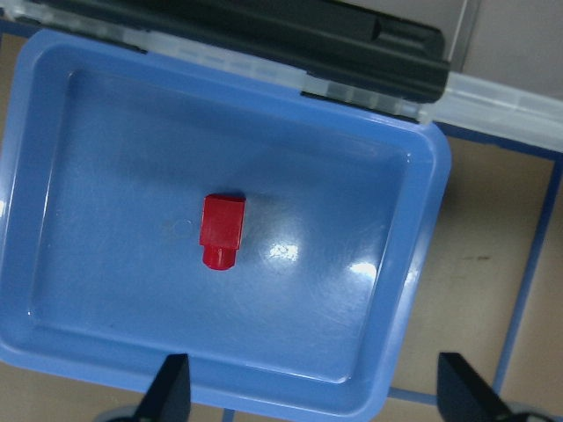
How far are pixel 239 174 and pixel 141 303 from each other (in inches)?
5.47

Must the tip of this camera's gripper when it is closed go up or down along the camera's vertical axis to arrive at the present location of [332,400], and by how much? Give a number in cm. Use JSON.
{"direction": "down", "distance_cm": 10.5}

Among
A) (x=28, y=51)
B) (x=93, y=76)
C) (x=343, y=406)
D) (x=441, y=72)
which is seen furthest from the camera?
(x=343, y=406)

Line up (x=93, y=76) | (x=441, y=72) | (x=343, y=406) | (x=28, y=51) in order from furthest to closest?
(x=343, y=406) > (x=93, y=76) > (x=28, y=51) > (x=441, y=72)

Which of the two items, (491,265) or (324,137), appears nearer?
(324,137)

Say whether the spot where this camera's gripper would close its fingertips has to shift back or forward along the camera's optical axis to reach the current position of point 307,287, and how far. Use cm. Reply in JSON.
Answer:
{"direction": "forward", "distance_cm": 19.2}

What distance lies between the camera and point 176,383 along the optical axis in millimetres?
128

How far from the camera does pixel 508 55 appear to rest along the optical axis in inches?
12.94

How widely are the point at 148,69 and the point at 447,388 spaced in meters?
0.283

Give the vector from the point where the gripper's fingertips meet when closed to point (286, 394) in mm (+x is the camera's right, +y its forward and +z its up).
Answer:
(-11, 185, -98)

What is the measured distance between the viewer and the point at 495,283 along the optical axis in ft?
1.193

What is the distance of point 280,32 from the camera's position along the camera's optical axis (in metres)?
0.163

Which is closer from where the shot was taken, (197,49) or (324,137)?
(197,49)

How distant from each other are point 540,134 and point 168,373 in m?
0.179

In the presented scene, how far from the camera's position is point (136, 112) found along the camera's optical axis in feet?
1.068

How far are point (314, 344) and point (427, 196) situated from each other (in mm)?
160

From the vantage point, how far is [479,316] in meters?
0.367

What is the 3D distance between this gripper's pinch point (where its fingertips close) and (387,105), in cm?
10.9

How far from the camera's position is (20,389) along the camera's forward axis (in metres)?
0.352

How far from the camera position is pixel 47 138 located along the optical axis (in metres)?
0.314

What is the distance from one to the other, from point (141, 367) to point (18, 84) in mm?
235

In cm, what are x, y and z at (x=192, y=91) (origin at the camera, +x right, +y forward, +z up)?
(-7.4, 32.3, 9.4)

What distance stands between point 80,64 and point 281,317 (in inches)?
10.25

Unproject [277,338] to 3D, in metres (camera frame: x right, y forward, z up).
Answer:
(-0.007, 0.358, -0.113)

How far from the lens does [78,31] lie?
0.169 metres

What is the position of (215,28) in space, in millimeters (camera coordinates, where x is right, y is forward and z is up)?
(-27, 161, 72)

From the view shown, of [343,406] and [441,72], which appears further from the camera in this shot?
[343,406]
